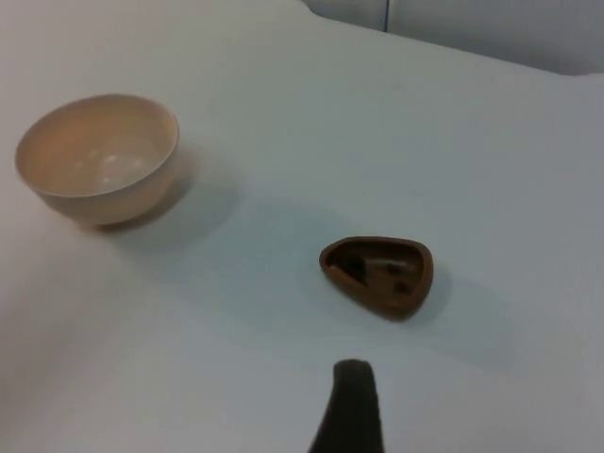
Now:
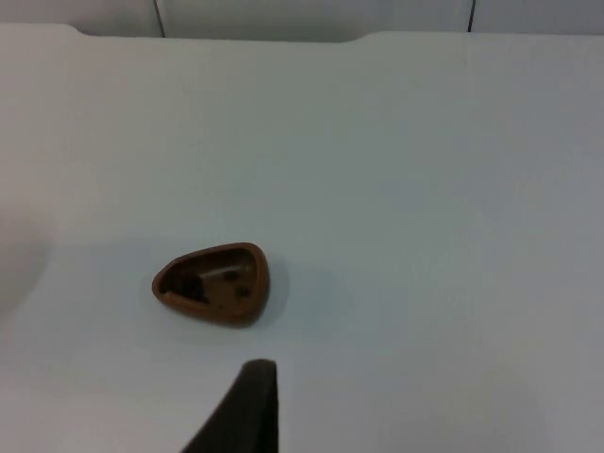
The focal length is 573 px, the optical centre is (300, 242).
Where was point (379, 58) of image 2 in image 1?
[602, 98]
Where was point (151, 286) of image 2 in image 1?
[319, 255]
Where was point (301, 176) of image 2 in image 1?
[487, 195]
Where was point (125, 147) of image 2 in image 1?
[325, 126]
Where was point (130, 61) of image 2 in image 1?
[349, 49]
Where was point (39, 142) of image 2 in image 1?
[252, 103]
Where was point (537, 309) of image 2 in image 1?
out of view
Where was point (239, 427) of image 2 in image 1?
on the gripper
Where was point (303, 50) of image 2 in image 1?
[521, 72]
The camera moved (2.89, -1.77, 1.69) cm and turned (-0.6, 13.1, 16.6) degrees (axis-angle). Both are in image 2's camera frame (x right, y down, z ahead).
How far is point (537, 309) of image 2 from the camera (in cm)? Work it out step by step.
Match in image 1: out of view, so can't triangulate
Depth by eye ≈ 45.1 cm
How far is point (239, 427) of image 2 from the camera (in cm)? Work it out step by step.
Match in image 1: it moves with the camera, so can't triangulate
Depth by eye ≈ 8.9 cm
